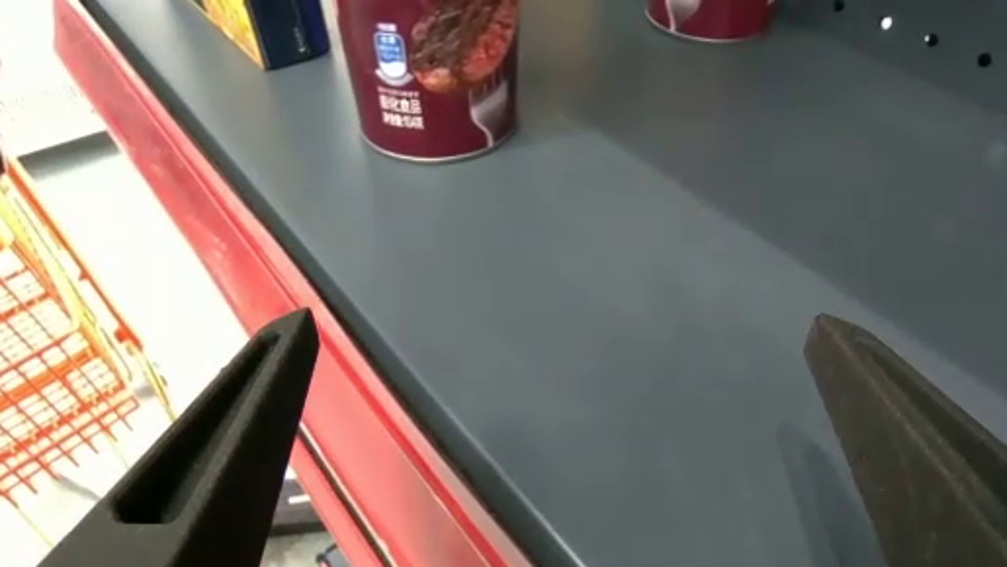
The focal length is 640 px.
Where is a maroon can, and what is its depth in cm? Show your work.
Location: (431, 49)
Opposite edges: (350, 81), (515, 81)
Apparent span = 515 - 350 = 165 px
Real span ≈ 6.4 cm
Distance = focal length * real span / apparent span = 640 * 6.4 / 165 = 24.8 cm
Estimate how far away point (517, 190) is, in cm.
25.2
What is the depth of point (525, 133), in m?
0.28
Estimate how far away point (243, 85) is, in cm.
30.5
